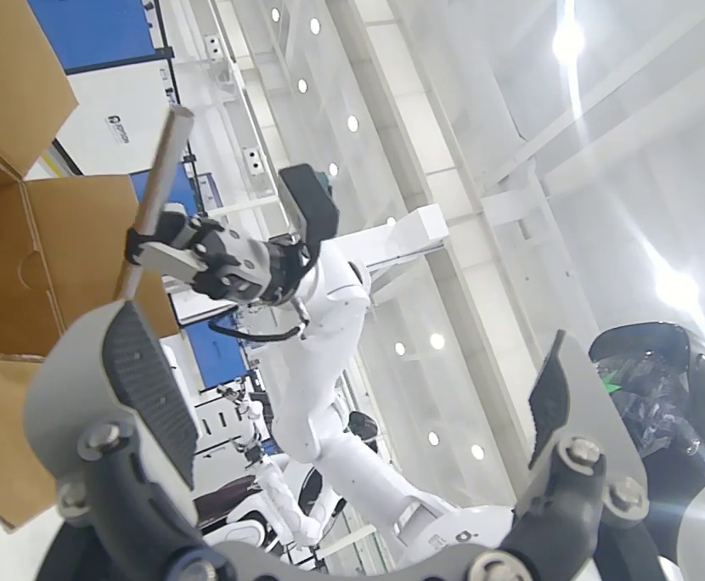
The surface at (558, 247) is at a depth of 454.2 centimeters.
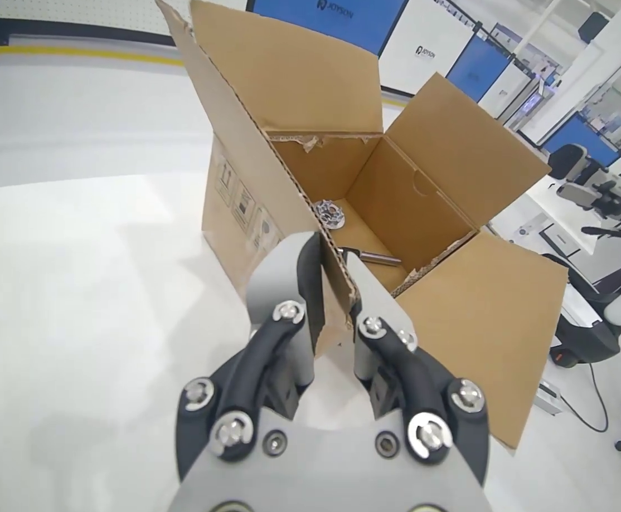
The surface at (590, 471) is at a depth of 109.9 centimeters.
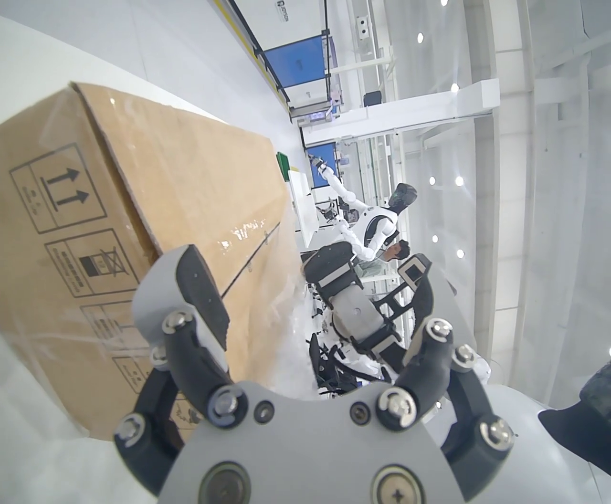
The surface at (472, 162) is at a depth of 464.2 centimeters.
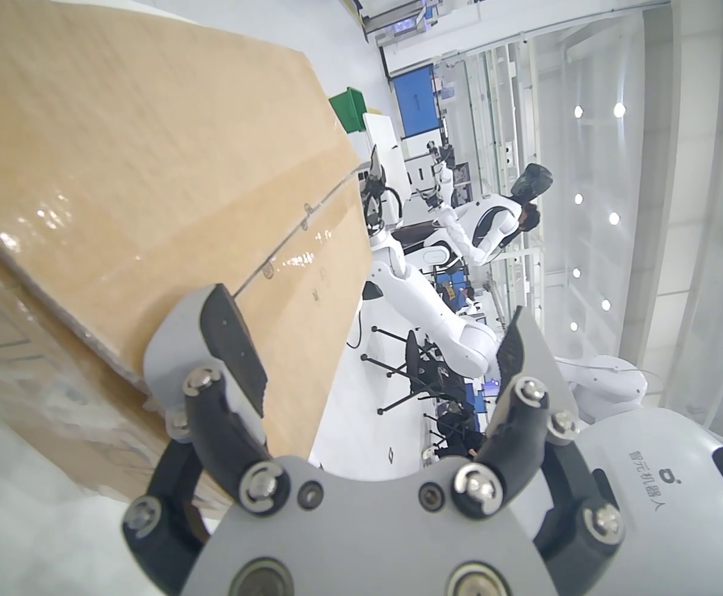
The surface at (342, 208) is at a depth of 30.2 centimeters.
